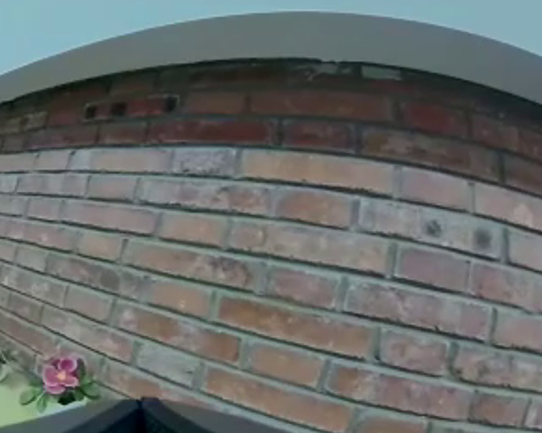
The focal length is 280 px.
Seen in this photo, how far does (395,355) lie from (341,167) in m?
0.28

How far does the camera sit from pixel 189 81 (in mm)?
511

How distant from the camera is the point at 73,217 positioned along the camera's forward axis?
1.527 feet

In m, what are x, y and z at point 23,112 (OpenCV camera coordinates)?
(-0.609, -0.315, 0.546)

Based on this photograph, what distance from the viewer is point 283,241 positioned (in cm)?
43.7

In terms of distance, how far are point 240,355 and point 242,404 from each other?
0.08 metres

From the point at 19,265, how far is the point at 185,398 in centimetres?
47.3

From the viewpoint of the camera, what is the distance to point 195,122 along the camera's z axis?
19.33 inches

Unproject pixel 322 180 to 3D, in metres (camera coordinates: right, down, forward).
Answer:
(0.077, -0.054, 0.455)

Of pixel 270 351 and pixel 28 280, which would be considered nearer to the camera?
pixel 270 351

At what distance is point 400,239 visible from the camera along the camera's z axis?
431 millimetres

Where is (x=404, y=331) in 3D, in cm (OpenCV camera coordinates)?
(19.8, 15.1, 40.2)

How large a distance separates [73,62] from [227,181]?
0.38m

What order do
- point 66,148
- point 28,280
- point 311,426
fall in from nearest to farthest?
point 311,426 < point 28,280 < point 66,148

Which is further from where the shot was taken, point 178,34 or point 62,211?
point 62,211

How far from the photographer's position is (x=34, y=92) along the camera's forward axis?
55.4 cm

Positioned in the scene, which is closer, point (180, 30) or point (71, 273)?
point (180, 30)

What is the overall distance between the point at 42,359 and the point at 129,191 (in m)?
0.41

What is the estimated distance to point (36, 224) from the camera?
1.538ft

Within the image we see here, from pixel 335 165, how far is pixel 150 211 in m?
0.30

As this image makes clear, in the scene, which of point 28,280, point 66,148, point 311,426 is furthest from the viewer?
point 66,148

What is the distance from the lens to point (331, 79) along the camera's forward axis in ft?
1.61

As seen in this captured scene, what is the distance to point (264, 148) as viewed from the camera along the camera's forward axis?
471mm
